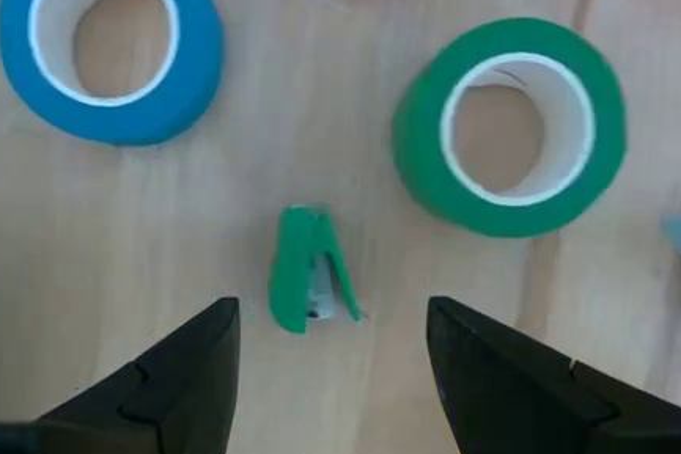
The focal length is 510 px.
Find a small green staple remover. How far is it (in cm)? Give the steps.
Pixel: (309, 270)
Opposite edges: (284, 209), (317, 318)
Span in the image = √((317 - 284)² + (318 - 209)²) = 114 px
Physical span ≈ 3.5 cm
Distance from the camera = focal length × physical span / span in the image = 510 × 3.5 / 114 = 15.7 cm
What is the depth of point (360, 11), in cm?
16.5
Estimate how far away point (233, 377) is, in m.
0.095
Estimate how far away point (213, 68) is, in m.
0.149
